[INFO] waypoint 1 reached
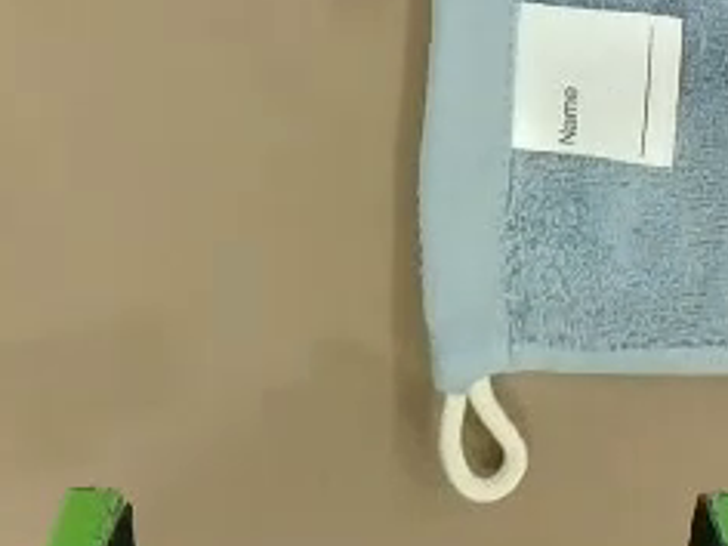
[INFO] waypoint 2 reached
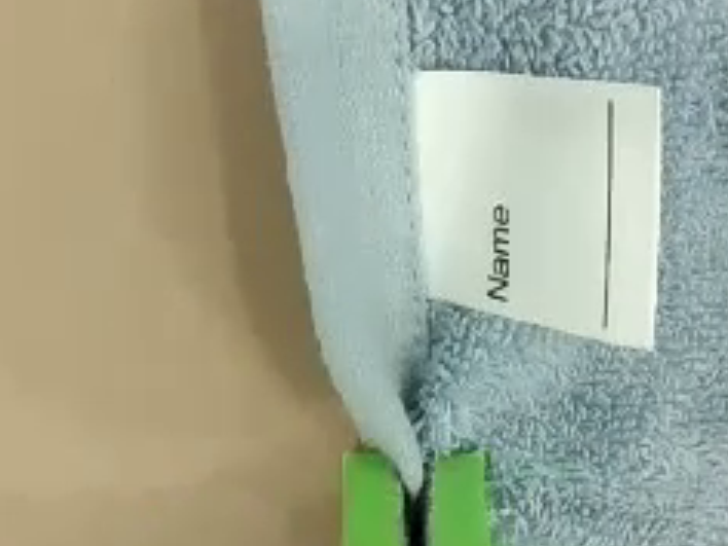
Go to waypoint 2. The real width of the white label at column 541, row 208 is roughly 3.1 centimeters.
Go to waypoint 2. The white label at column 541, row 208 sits 14.2 centimeters from the camera.
